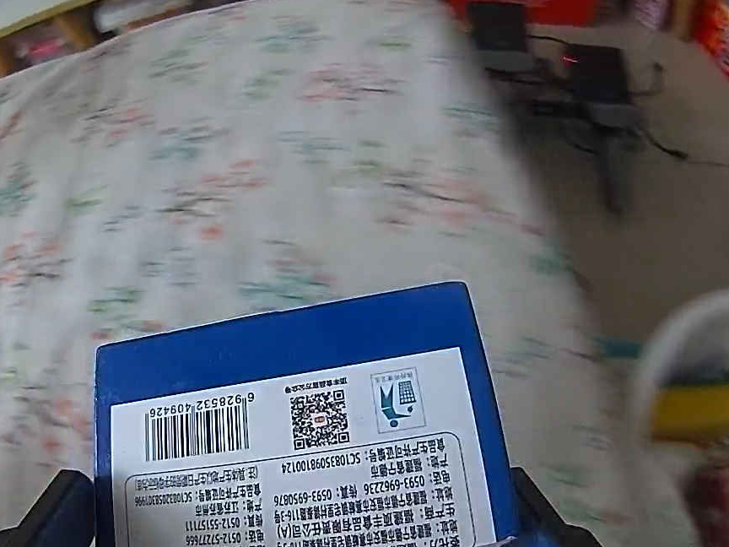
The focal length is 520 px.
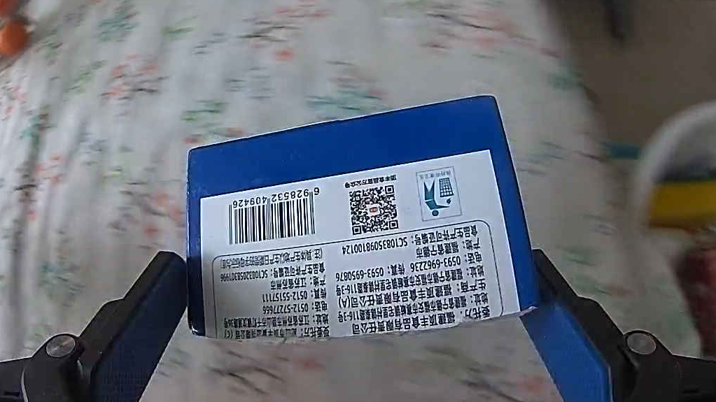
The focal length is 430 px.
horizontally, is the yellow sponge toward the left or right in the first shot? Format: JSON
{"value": "right"}

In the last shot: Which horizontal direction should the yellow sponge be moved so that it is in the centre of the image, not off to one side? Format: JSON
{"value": "left"}

